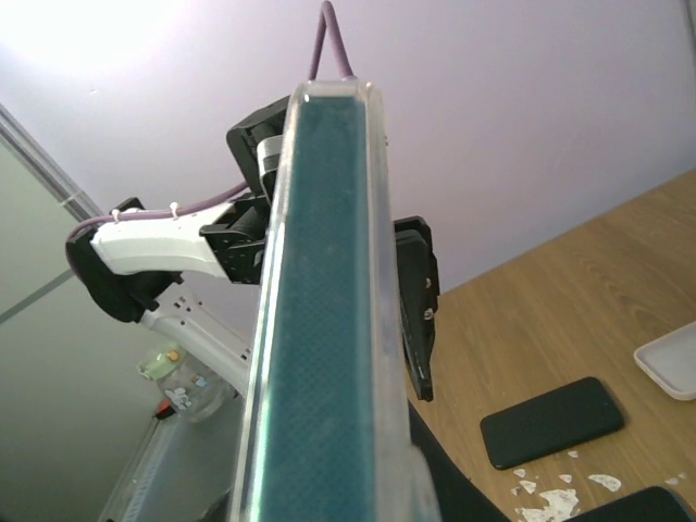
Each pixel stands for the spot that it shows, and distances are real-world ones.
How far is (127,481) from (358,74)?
2.962 ft

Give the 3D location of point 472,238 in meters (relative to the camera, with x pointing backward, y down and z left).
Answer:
(-0.794, -0.045, -0.229)

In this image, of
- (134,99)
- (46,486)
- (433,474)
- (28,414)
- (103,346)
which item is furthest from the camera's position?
(46,486)

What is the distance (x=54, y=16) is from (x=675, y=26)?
0.94 meters

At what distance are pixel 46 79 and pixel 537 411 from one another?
0.87 m

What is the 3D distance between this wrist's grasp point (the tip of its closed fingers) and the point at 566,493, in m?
0.43

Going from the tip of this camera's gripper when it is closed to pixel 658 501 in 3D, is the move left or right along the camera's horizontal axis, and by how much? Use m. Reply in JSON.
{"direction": "right", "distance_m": 0.265}

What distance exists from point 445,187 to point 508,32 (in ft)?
0.84

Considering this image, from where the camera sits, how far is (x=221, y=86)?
68.4cm

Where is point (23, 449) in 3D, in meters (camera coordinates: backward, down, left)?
(-1.105, 0.490, 0.856)

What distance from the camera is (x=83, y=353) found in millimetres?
980

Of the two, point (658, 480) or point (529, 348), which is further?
point (529, 348)

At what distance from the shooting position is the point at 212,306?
2.846 ft

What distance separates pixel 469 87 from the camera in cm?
68.3

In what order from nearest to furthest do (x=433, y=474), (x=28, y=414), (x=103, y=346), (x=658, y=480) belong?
(x=433, y=474)
(x=658, y=480)
(x=103, y=346)
(x=28, y=414)

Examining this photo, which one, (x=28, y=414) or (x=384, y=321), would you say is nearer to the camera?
(x=384, y=321)

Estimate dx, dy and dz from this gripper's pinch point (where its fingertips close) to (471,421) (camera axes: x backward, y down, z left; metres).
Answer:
(-0.444, 0.169, -0.155)

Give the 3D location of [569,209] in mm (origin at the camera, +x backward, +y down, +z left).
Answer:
(-770, -97, -400)

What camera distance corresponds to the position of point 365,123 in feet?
0.27

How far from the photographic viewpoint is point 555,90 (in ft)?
2.25

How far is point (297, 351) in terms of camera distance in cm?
5.7

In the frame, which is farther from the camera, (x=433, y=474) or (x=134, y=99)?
(x=134, y=99)

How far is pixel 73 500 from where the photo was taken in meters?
1.19

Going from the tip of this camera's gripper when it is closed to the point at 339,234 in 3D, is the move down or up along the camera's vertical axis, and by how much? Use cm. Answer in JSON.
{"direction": "up", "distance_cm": 3.7}

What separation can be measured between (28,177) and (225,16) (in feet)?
1.63

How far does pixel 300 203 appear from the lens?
7.1 cm

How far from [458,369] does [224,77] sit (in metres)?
0.58
